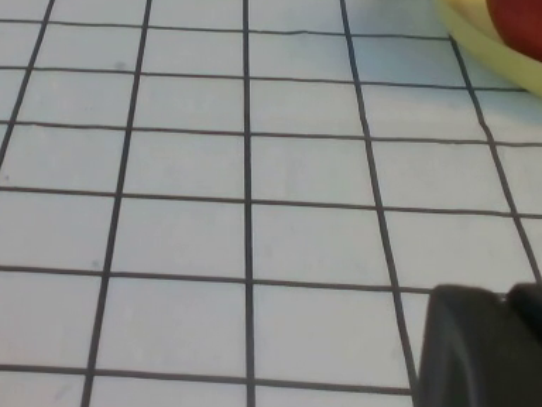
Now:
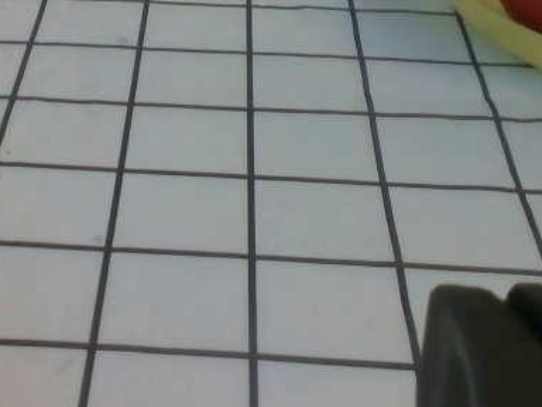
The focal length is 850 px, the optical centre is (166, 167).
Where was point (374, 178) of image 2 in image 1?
[370, 203]
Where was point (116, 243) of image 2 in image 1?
[114, 268]
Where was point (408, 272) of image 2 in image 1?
[404, 296]
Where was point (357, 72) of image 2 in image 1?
[353, 97]
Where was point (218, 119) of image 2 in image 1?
[215, 144]
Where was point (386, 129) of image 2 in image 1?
[381, 153]
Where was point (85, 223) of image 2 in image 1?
[83, 248]
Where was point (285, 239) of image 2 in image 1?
[282, 264]
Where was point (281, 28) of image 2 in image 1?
[278, 54]
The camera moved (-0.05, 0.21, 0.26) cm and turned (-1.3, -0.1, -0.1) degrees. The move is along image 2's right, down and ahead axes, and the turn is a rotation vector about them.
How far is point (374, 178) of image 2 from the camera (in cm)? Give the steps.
In image 1: (370, 203)
Lens distortion: small
Without the rotation = (370, 203) rotated by (1.3, 0.1, 0.1) degrees = (371, 184)
Disparity in y = 184 − 178 = 6 px, too small to triangulate
Depth by eye ≈ 31.3 cm
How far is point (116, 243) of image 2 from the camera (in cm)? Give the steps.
In image 1: (114, 268)
Lens distortion: small
Without the rotation = (114, 268) rotated by (1.3, 0.1, 0.1) degrees = (115, 248)
Disparity in y = 248 − 243 = 5 px, too small to triangulate
Depth by eye ≈ 29.1 cm
